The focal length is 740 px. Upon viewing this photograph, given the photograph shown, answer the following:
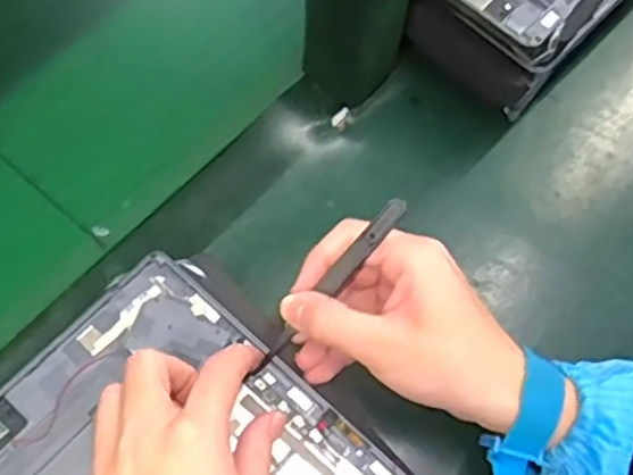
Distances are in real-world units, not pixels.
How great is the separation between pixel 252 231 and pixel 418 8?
0.545 feet

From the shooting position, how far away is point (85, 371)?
37.7 cm

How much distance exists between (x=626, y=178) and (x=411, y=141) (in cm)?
14.1

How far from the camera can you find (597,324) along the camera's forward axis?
435 millimetres

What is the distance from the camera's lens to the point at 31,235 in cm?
44.7

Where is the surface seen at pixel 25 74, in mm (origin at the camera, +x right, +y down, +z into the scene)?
(-194, -109, 499)

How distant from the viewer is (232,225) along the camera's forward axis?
43.8 centimetres

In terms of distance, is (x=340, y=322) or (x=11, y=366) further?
(x=11, y=366)

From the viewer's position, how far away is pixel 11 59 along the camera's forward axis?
50.4 centimetres

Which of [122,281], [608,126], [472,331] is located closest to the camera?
[472,331]

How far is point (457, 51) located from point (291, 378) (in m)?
0.217

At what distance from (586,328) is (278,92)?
0.238 m

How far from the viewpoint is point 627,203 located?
1.535 ft

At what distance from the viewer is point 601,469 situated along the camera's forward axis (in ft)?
1.054

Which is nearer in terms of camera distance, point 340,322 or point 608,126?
point 340,322

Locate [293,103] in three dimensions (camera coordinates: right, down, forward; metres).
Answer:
(-0.014, -0.084, 0.469)

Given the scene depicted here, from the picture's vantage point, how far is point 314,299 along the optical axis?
357mm

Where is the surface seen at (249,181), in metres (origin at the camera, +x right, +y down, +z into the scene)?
(-0.040, -0.034, 0.447)

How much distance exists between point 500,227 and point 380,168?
82mm

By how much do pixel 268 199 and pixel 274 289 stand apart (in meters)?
0.057

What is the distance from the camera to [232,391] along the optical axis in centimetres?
32.6

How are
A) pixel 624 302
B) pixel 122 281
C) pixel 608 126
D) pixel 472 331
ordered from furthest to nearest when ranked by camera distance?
pixel 608 126 > pixel 624 302 > pixel 122 281 > pixel 472 331

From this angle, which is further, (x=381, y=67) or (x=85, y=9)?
(x=85, y=9)
